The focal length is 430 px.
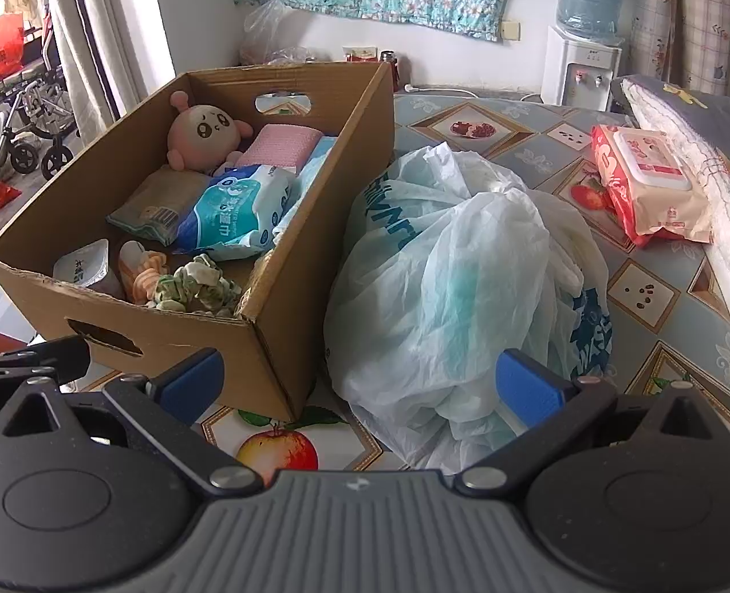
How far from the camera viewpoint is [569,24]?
129.8cm

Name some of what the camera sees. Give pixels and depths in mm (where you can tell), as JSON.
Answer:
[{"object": "blue wipes pack", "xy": [232, 216], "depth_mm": 375}, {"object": "open cardboard box", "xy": [272, 344], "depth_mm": 228}, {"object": "water dispenser", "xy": [584, 47]}, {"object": "crumpled white plastic bag", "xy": [443, 281], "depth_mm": 229}, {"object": "green scrunchie", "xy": [198, 290], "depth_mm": 314}, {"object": "red wipes pack", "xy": [650, 184], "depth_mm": 370}]

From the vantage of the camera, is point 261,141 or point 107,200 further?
point 261,141

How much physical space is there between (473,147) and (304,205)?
13.78 inches

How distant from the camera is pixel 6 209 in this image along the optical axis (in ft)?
4.706

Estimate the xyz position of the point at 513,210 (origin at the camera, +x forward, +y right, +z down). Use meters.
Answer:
(0.254, 0.093, -0.053)

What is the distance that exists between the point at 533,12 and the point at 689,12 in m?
0.729

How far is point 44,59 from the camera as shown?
123.6cm

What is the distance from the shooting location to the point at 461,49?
1663 mm

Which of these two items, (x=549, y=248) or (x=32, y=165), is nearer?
(x=549, y=248)

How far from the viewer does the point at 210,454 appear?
0.065m

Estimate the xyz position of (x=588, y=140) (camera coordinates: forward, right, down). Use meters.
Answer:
(0.523, 0.322, -0.215)

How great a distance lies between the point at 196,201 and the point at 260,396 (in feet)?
0.871

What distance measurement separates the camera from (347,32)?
1694mm

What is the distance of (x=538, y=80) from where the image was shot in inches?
66.22

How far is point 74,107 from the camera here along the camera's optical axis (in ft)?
4.588

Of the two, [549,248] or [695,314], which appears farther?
[695,314]

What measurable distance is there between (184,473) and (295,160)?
0.446 metres
